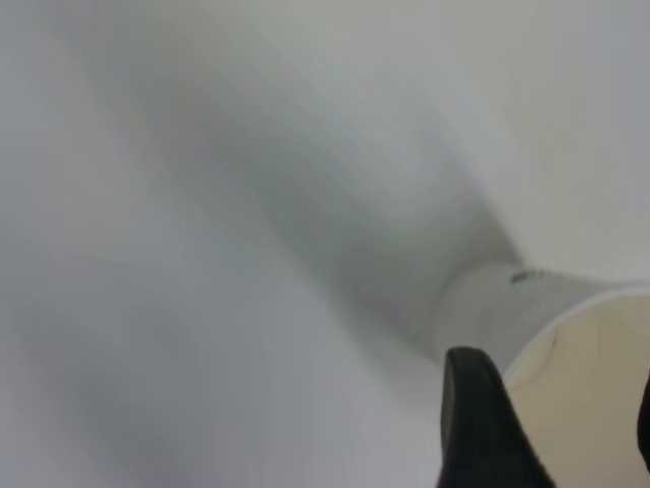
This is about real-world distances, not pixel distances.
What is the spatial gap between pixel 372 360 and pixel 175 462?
0.111 m

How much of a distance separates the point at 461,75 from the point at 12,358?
248 millimetres

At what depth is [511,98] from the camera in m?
0.294

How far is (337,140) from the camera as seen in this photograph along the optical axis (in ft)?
0.955

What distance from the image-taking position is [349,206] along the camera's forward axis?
0.298m

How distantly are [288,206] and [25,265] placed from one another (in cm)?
12.3

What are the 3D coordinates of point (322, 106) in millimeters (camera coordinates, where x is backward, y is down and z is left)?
(-287, -63, 1)

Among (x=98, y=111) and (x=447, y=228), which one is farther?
(x=447, y=228)

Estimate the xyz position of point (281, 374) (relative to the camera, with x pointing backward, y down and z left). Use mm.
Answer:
(-312, 65, 22)

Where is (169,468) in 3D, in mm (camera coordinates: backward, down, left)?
(-315, 112, 78)

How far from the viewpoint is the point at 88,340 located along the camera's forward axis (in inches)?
11.79

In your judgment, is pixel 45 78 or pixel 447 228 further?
pixel 447 228

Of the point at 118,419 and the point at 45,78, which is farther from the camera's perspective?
the point at 118,419

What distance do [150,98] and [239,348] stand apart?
124 mm

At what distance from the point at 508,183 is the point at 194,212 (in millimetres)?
151

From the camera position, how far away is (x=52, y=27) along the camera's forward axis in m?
0.271

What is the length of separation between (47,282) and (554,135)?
9.75 inches

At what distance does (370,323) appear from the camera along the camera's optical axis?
0.311 metres

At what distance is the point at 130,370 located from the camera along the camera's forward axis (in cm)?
30.4

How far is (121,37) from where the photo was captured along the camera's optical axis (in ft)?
0.899

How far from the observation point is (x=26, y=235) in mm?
288
